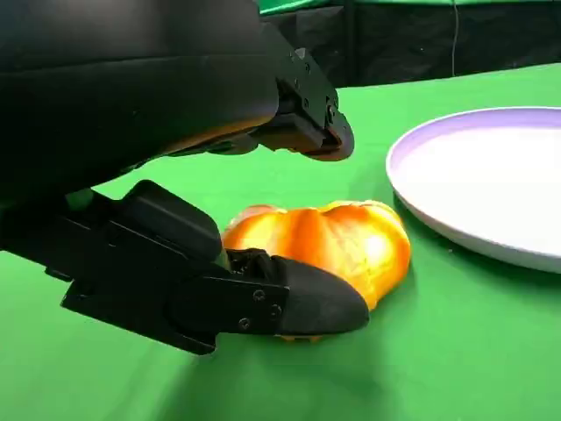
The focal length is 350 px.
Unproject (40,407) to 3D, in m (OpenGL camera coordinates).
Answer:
(-0.111, -0.089, -0.155)

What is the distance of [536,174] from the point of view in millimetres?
248

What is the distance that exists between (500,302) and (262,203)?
0.17m

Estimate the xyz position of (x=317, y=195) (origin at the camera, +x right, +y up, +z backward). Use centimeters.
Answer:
(2.6, 1.3, -27.7)

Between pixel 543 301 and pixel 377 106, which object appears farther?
pixel 377 106

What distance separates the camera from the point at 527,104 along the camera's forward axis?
1.212 feet

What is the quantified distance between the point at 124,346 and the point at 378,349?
0.417 feet

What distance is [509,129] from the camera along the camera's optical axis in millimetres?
304

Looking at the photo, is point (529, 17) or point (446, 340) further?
point (529, 17)

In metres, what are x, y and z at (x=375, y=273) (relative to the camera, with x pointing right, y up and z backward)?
(0.040, -0.027, -0.153)

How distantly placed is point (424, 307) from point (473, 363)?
0.03 m

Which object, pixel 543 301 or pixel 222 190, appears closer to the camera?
pixel 543 301

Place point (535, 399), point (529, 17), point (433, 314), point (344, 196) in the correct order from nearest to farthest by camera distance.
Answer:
point (535, 399) → point (433, 314) → point (344, 196) → point (529, 17)

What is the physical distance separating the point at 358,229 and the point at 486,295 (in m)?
0.07

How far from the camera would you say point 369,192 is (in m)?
0.27

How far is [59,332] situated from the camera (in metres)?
0.19

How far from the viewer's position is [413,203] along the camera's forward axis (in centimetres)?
19.9

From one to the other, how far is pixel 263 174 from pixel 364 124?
0.15 m

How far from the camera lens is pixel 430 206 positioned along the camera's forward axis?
0.765 ft

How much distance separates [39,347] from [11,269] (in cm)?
10.1

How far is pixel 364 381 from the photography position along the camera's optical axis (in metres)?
0.14

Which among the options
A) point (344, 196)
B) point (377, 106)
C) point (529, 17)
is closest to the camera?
point (344, 196)

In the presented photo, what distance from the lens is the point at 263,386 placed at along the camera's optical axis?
14.6 cm
